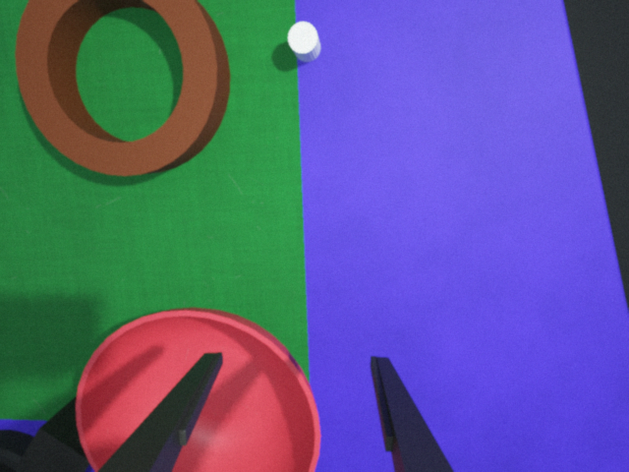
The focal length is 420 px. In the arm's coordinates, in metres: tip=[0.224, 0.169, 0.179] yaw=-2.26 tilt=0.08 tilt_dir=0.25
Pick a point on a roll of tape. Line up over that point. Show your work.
Roll of tape: at (67, 112)
Going straight down, the gripper lands at: (319, 275)
Offset right in the picture: about -0.140 m
Offset up in the picture: about 0.096 m
Picture right, in the arm's axes = (cos(yaw), sin(yaw)) = (cos(-2.26), sin(-2.26)) = (-0.636, -0.772)
Picture up, in the arm's axes = (-sin(yaw), cos(yaw)) = (0.772, -0.636)
Move = offset right * picture right + offset up * picture up = -0.140 * (-0.636, -0.772) + 0.096 * (0.772, -0.636) = (0.163, 0.047) m
New position = tip + move = (0.224, 0.169) + (0.163, 0.047) = (0.387, 0.216) m
Length of the move = sqrt(0.163^2 + 0.047^2) = 0.170 m
Lined up already (within 0.02 m)? 0.170 >= 0.02, so no
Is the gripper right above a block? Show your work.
Block: at (56, 445)
Going straight down, the gripper lands at: (319, 275)
Offset right in the picture: about -0.158 m
Offset up in the picture: about -0.103 m
Picture right, in the arm's axes = (cos(yaw), sin(yaw)) = (cos(-2.26), sin(-2.26)) = (-0.636, -0.772)
Picture up, in the arm's axes = (-sin(yaw), cos(yaw)) = (0.772, -0.636)
Move = offset right * picture right + offset up * picture up = -0.158 * (-0.636, -0.772) + (-0.103) * (0.772, -0.636) = (0.021, 0.187) m
New position = tip + move = (0.224, 0.169) + (0.021, 0.187) = (0.245, 0.356) m
Length of the move = sqrt(0.021^2 + 0.187^2) = 0.188 m
Lined up (within 0.02 m)? 0.188 >= 0.02, so no
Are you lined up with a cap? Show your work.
Cap: at (305, 41)
Going straight down, the gripper lands at: (319, 275)
Offset right in the picture: about -0.007 m
Offset up in the picture: about 0.131 m
Picture right, in the arm's axes = (cos(yaw), sin(yaw)) = (cos(-2.26), sin(-2.26)) = (-0.636, -0.772)
Picture up, in the arm's axes = (-sin(yaw), cos(yaw)) = (0.772, -0.636)
Move = offset right * picture right + offset up * picture up = -0.007 * (-0.636, -0.772) + 0.131 * (0.772, -0.636) = (0.106, -0.078) m
New position = tip + move = (0.224, 0.169) + (0.106, -0.078) = (0.330, 0.091) m
Length of the move = sqrt(0.106^2 + (-0.078)^2) = 0.132 m
Lined up (within 0.02 m)? 0.132 >= 0.02, so no
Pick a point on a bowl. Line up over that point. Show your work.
Bowl: at (236, 411)
Going straight down, the gripper lands at: (319, 275)
Offset right in the picture: about -0.054 m
Offset up in the picture: about -0.095 m
Picture right, in the arm's axes = (cos(yaw), sin(yaw)) = (cos(-2.26), sin(-2.26)) = (-0.636, -0.772)
Picture up, in the arm's axes = (-sin(yaw), cos(yaw)) = (0.772, -0.636)
Move = offset right * picture right + offset up * picture up = -0.054 * (-0.636, -0.772) + (-0.095) * (0.772, -0.636) = (-0.039, 0.102) m
New position = tip + move = (0.224, 0.169) + (-0.039, 0.102) = (0.185, 0.271) m
Length of the move = sqrt((-0.039)^2 + 0.102^2) = 0.109 m
Lined up already (within 0.02 m)? 0.109 >= 0.02, so no
